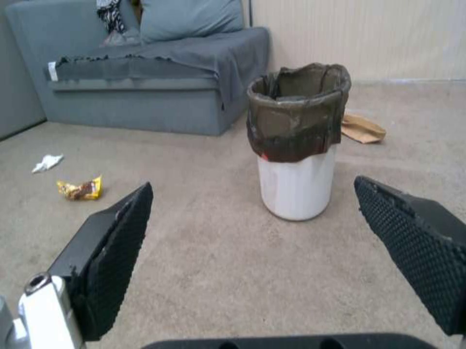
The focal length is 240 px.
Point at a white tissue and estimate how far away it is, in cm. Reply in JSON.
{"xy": [47, 164], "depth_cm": 108.7}
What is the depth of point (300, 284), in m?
0.477
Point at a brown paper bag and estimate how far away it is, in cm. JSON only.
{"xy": [361, 128], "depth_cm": 97.9}
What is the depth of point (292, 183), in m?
0.589
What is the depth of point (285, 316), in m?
0.431
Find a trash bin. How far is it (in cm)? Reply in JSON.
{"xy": [296, 146], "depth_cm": 54.9}
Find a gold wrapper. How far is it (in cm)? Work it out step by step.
Position in the image: (80, 189)
Endpoints: (58, 192), (103, 187)
Size in pixels = √((103 - 58)² + (192 - 187)²) = 45 px
Physical size ≈ 15.7 cm
Depth = focal length × physical size / size in pixels = 240 × 15.7 / 45 = 83.7 cm
